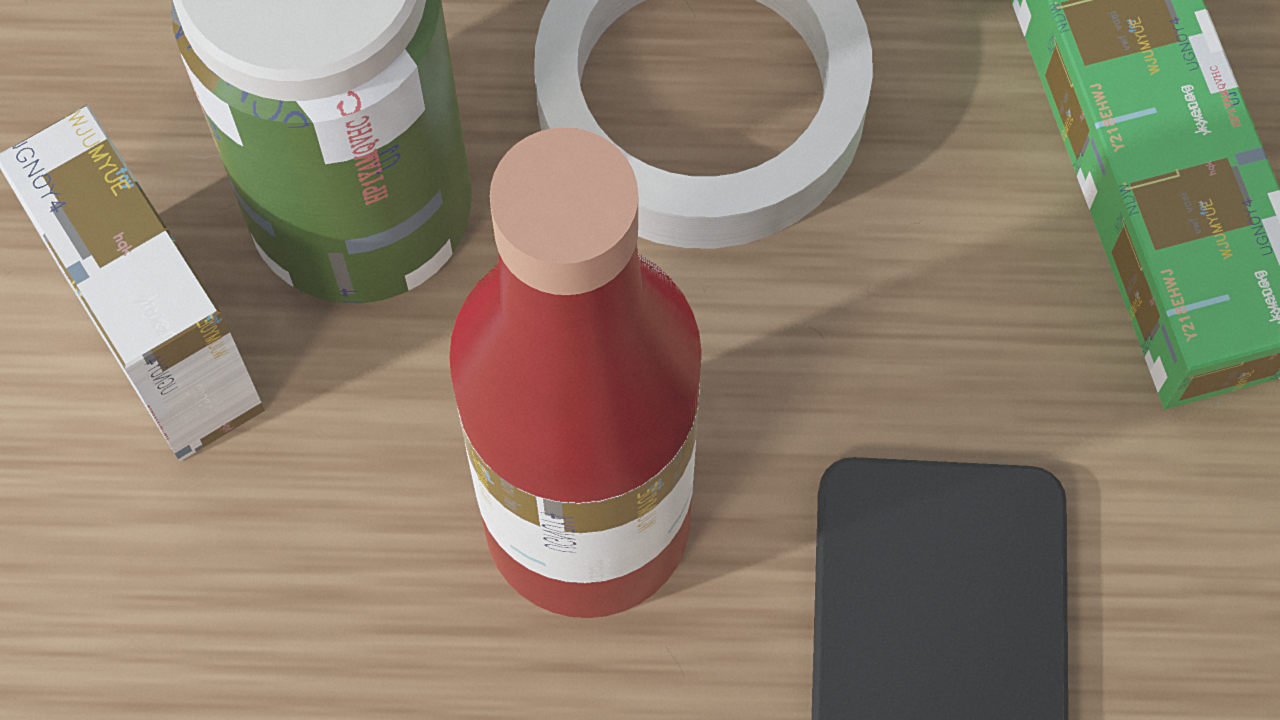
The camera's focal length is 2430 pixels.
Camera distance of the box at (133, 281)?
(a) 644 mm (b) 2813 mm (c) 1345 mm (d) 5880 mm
(a) 644 mm
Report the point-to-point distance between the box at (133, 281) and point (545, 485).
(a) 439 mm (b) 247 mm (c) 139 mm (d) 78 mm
(c) 139 mm
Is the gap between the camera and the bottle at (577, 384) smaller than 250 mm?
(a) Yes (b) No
(b) No
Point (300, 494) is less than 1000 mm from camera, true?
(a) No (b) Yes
(b) Yes
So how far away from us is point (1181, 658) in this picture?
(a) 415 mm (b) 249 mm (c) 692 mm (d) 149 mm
(c) 692 mm
